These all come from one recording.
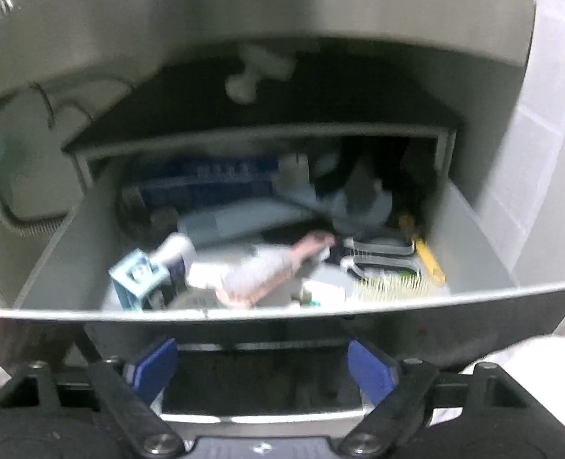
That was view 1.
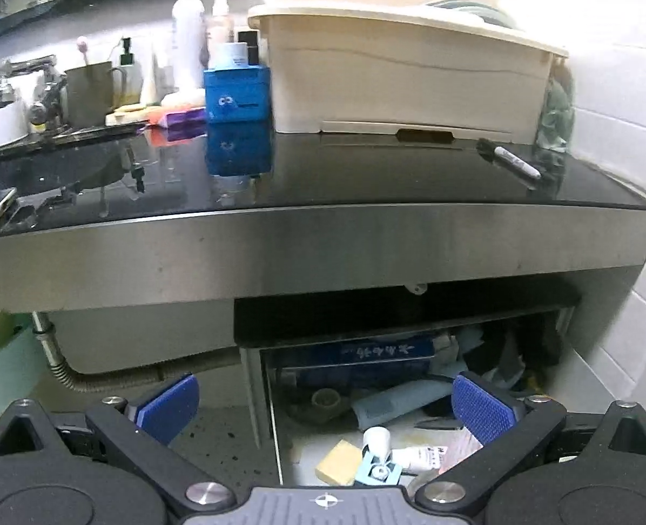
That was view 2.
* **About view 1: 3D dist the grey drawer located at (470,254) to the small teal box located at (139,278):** 295 millimetres
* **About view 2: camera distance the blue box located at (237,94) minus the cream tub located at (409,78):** 71 millimetres
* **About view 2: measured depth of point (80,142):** 564 millimetres
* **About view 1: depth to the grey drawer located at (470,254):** 290 millimetres
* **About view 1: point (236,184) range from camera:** 397 millimetres
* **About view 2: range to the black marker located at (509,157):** 399 millimetres
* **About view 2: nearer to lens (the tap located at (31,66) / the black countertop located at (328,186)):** the black countertop
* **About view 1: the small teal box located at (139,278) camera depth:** 264 millimetres
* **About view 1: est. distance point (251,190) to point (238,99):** 106 millimetres
